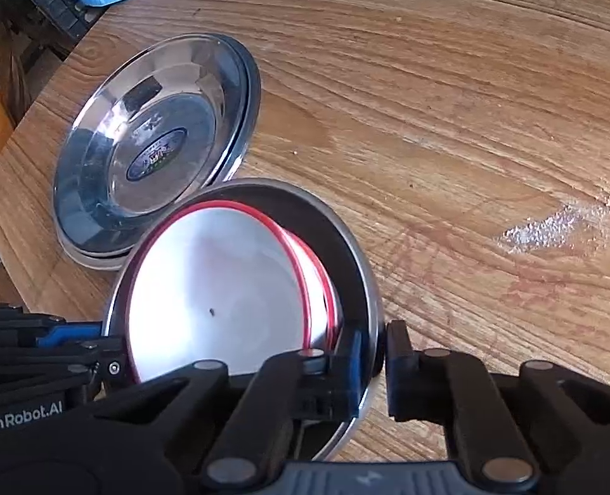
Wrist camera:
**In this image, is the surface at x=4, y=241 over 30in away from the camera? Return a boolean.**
False

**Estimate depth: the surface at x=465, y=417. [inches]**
3in, roughly.

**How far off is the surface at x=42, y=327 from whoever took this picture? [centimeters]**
Estimated at 18cm.

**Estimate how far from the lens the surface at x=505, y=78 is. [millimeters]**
About 219mm from the camera.

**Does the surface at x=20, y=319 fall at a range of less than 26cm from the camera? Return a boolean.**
True

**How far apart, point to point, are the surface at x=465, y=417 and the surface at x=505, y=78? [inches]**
I'd say 8in.

